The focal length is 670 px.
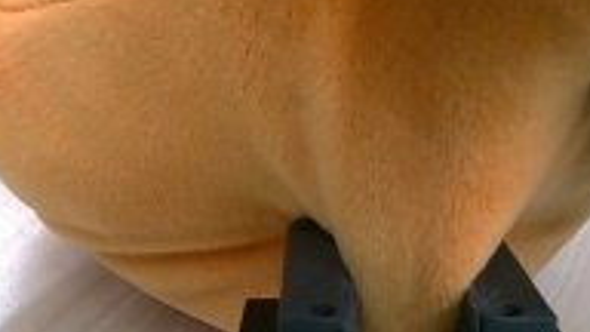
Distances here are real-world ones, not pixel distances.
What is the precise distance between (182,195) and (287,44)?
0.111 ft

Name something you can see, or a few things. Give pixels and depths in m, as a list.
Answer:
- orange plush toy (293, 81): 0.099 m

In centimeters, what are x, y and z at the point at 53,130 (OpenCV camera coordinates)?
(-3.5, -0.5, 10.0)

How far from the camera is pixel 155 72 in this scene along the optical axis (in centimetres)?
10.5

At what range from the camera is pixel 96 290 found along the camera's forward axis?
0.154 metres

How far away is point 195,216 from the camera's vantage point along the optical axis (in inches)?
4.17

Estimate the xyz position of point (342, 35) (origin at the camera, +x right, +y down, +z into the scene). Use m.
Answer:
(0.007, -0.018, 0.095)

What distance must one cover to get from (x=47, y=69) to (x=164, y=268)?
0.042 meters

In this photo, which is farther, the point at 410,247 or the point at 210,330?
the point at 210,330

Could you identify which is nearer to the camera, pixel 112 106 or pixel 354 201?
pixel 354 201

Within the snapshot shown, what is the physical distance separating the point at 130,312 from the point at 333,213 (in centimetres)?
8.3

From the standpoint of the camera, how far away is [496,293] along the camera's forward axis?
8.1cm

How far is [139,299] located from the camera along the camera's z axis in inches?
6.11

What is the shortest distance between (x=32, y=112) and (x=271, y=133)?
3.3 cm

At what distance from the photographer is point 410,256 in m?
0.082

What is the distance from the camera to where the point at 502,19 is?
0.286ft

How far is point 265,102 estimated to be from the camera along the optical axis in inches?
4.00
